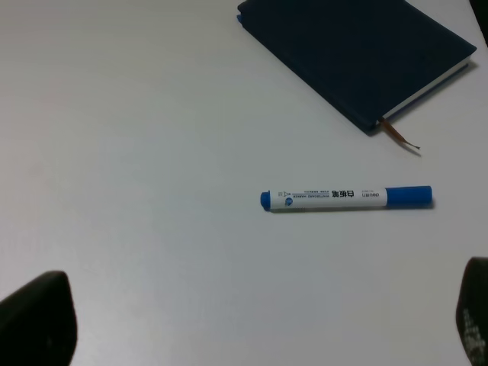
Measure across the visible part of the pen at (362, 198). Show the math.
Physical size ≈ 14.3 cm
Edge pixels: (260, 202), (432, 196)
Apparent size = √((432 - 260)² + (202 - 196)²) = 172 px
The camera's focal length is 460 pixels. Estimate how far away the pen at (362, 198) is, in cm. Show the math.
Depth = focal length × physical size / apparent size = 460 × 14.3 / 172 = 38.2 cm
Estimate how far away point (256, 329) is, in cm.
33.6
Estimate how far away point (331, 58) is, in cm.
47.2
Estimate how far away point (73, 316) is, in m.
0.101
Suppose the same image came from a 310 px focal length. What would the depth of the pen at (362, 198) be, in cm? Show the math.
Depth = focal length × physical size / apparent size = 310 × 14.3 / 172 = 25.8 cm
